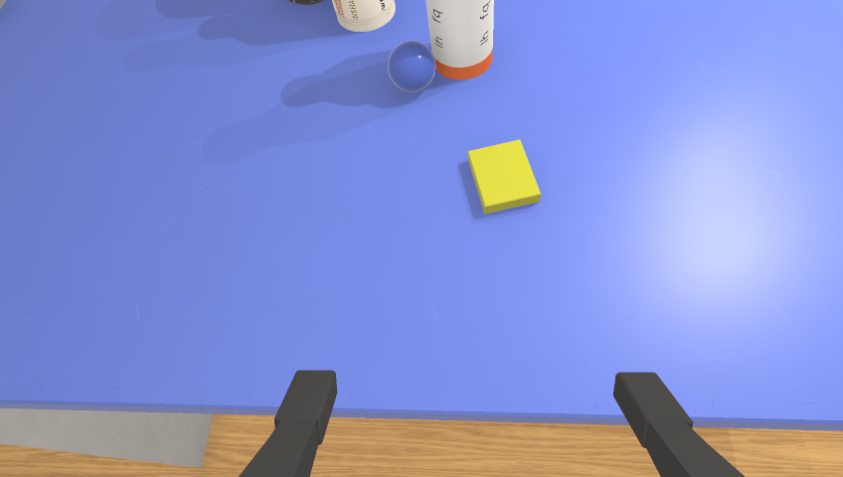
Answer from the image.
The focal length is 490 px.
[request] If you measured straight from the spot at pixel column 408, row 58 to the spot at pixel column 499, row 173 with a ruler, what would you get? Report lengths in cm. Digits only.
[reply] 12.8
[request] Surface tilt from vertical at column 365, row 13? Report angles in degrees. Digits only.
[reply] 0
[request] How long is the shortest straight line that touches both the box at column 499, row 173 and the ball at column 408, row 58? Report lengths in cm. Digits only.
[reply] 8.0
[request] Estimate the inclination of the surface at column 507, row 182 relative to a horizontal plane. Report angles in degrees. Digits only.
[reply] 0
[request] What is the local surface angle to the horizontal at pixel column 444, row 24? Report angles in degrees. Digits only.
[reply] 90
